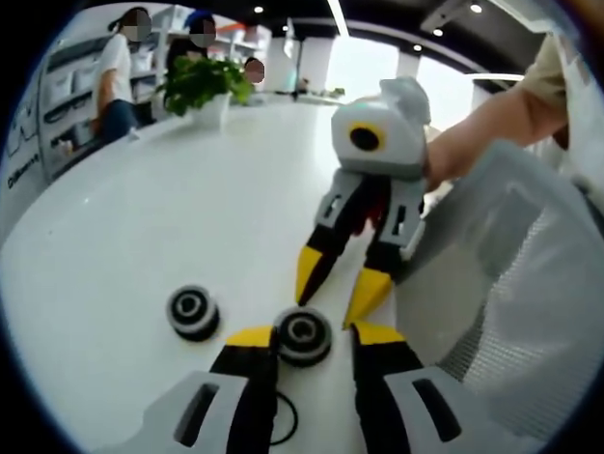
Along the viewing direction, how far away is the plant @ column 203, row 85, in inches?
19.7 in
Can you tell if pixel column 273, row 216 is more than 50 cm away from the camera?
No
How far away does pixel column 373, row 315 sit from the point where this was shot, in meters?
0.161 m
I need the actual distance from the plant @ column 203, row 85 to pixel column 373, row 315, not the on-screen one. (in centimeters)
75.2 cm
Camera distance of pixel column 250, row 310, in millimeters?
156 mm
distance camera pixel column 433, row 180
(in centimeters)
19.2 cm
